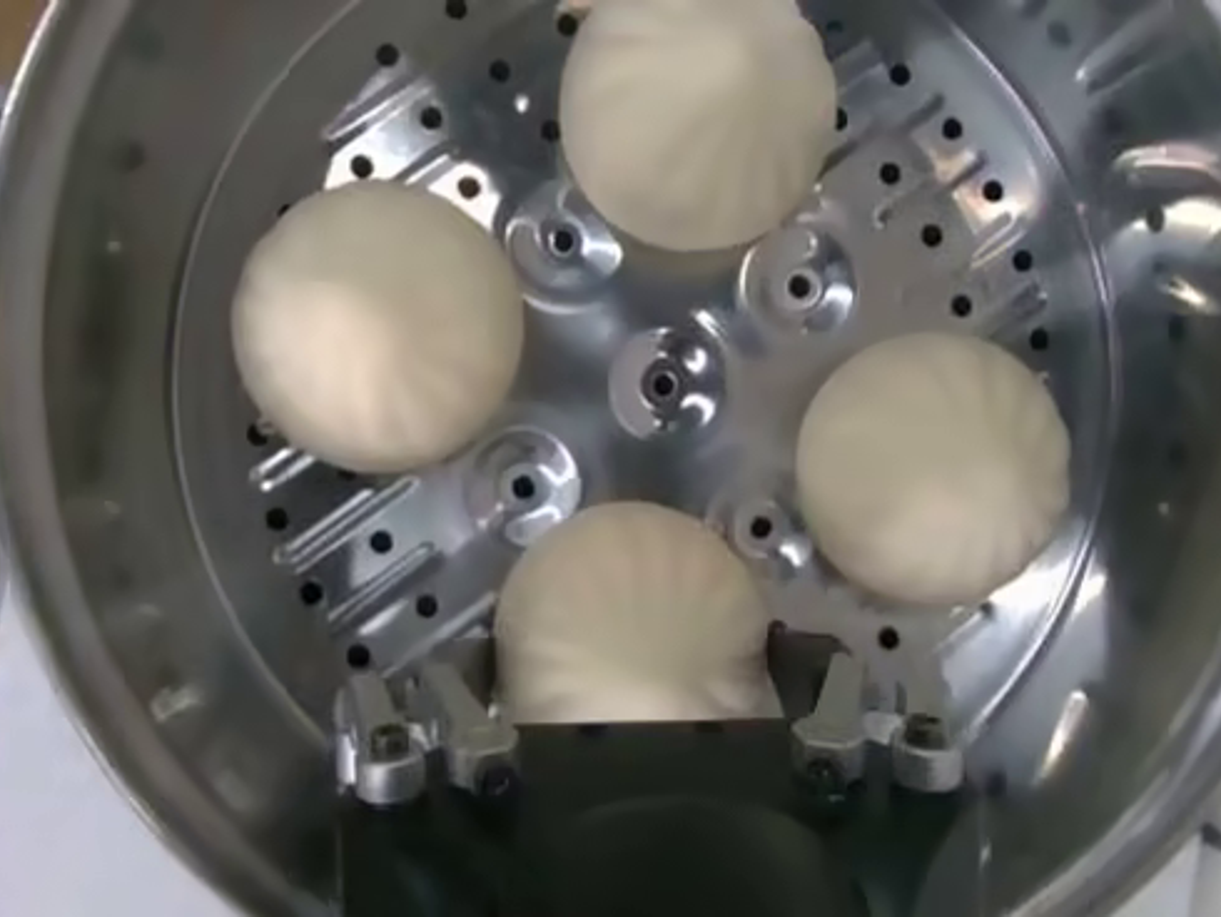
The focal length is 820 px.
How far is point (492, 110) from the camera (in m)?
0.24
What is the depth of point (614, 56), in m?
0.19
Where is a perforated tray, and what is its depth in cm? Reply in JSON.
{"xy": [671, 380], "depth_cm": 24.6}
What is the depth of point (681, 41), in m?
0.19
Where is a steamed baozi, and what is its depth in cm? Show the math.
Location: (636, 619)
Opposite edges: (496, 616), (765, 606)
Size in pixels = √((765 - 496)² + (616 - 606)²) = 269 px
Real size ≈ 7.7 cm
Depth = focal length · real size / size in pixels = 820 · 7.7 / 269 = 23.5 cm
